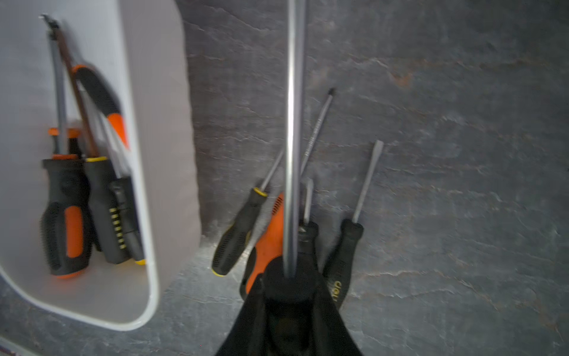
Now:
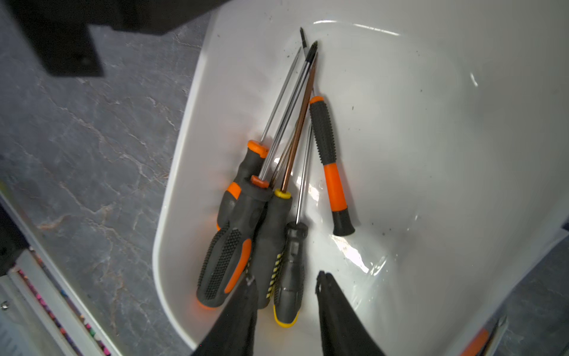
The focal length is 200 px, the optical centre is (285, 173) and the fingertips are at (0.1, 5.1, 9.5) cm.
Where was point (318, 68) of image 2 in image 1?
[71, 42]
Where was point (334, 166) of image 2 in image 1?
[117, 116]
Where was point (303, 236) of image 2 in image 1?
[123, 184]
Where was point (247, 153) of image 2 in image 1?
[53, 139]
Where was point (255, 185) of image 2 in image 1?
[54, 160]
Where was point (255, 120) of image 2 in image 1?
[50, 109]
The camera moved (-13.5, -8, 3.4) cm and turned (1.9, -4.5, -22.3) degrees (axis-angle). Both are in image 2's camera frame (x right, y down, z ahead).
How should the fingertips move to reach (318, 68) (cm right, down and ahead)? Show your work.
Same point in image 1: (71, 42)
Lens distortion: small
With the camera's turn undone = (71, 42) rotated by (-1.9, 4.5, 22.3) degrees = (163, -3)
Parallax in x = 163 - 318 = -155 px
Pixels from centre = 163 - 285 = -122 px
Depth = (focal length * move right - pixels from centre * move ahead) / parallax = (200 * (-13.5) - (-122) * 3.4) / (-155) = (-2700 - (-414.8)) / (-155) = -2285.2 / (-155) = 14.7 cm
Right of the camera ≈ 2.4 cm
Down from the camera ≈ -7.2 cm
Offset = (right, down, depth) - fingertips = (2.4, -7.2, 14.7) - (0.1, 5.1, 9.5) = (2.3, -12.3, 5.2) cm
Between the fingers? no
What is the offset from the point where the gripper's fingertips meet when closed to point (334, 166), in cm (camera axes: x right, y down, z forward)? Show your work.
Same point in image 1: (117, 116)
Lens distortion: small
With the camera's turn undone = (117, 116) rotated by (-1.9, 4.5, 22.3) degrees = (174, 73)
Parallax in x = 174 - 334 = -160 px
Pixels from centre = 174 - 285 = -111 px
Depth = (focal length * move right - pixels from centre * move ahead) / parallax = (200 * (-13.5) - (-111) * 3.4) / (-160) = (-2700 - (-377.4)) / (-160) = -2322.6 / (-160) = 14.5 cm
Right of the camera = (x - centre x) * depth / focal length = (334 - 285) * 14.5 / 200 = 3.6 cm
Down from the camera = (y - centre y) * depth / focal length = (166 - 173) * 14.5 / 200 = -0.5 cm
Offset = (right, down, depth) - fingertips = (3.6, -0.5, 14.5) - (0.1, 5.1, 9.5) = (3.5, -5.6, 5.0) cm
Between the fingers? no
